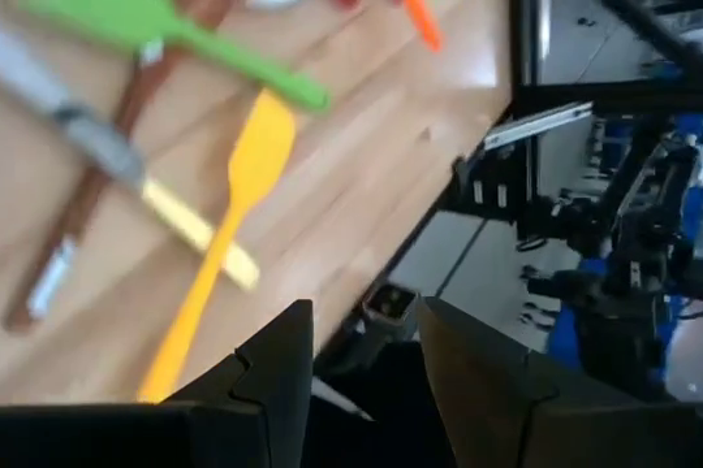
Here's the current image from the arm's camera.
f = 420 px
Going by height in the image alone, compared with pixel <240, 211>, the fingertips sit lower.
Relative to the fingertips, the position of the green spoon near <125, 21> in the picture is higher.
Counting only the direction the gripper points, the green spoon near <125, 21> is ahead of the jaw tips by 0.12 m.
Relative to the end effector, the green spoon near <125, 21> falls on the left.
